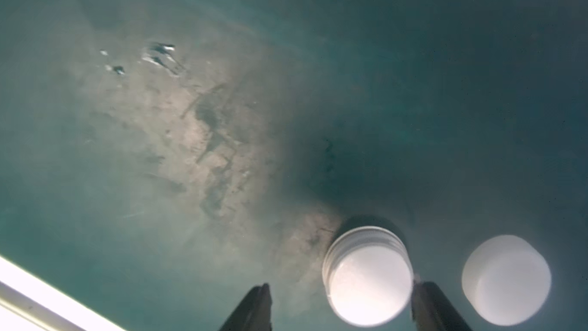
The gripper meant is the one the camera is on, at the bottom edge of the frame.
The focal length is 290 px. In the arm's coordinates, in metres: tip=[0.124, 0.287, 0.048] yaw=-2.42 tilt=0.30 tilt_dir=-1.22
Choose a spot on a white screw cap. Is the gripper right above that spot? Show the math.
White screw cap: pixel (370, 276)
Spot straight below the gripper: (331, 248)
Error right in the picture ≈ 0.015 m
Error up in the picture ≈ -0.008 m
Picture right, in the arm's axes = (cos(yaw), sin(yaw)) = (cos(-2.42), sin(-2.42)) = (-0.751, -0.661)
Picture up, in the arm's axes = (-sin(yaw), cos(yaw)) = (0.661, -0.751)
Move = error right × picture right + error up × picture up = 0.015 × (-0.751, -0.661) + (-0.008) × (0.661, -0.751) = (-0.017, -0.004) m
Target = tip + move = (0.124, 0.287) + (-0.017, -0.004) = (0.107, 0.283) m
Length of the move = √((-0.017)² + (-0.004)²) = 0.017 m
Lined up (within 0.02 m)? 0.017 < 0.02, so yes
